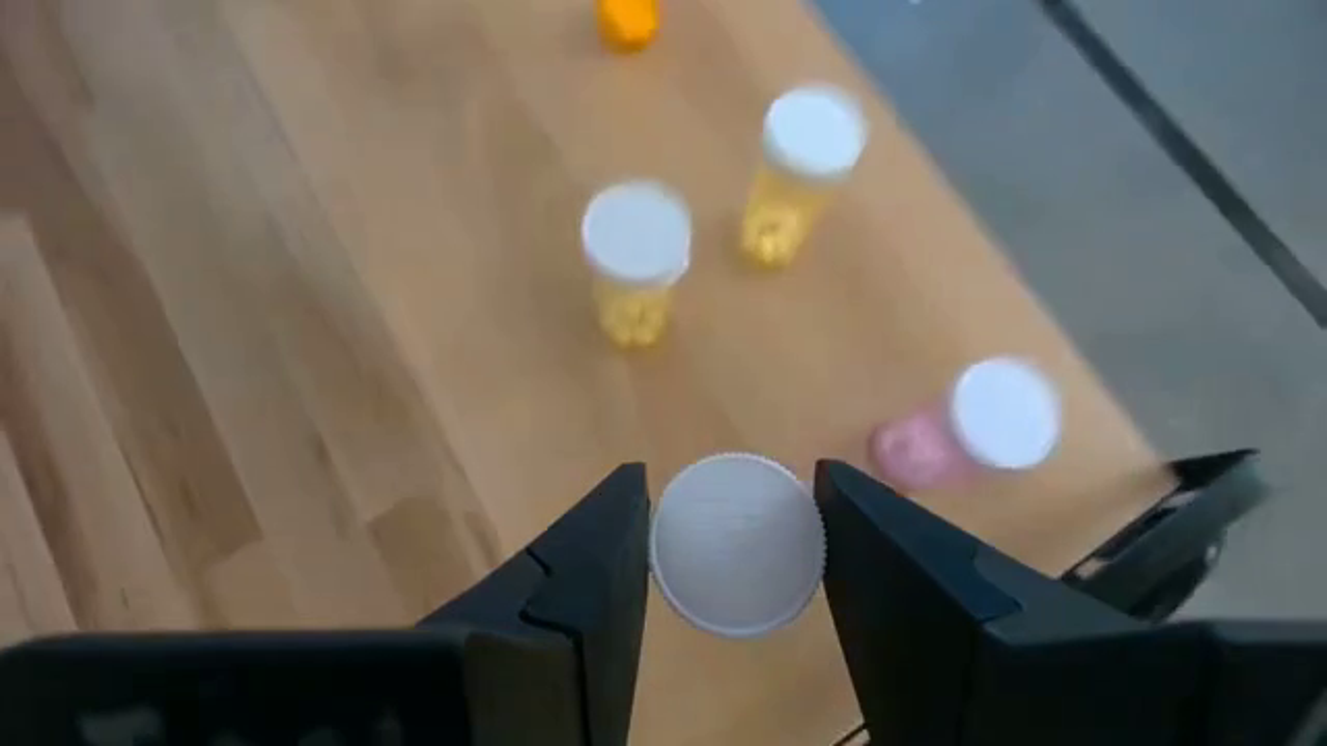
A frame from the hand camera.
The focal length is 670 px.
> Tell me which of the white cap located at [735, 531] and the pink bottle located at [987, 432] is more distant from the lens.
The pink bottle.
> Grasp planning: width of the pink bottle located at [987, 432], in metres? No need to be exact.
Approx. 0.02 metres.
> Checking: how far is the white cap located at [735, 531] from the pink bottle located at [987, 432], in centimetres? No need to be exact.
Approx. 8 centimetres.
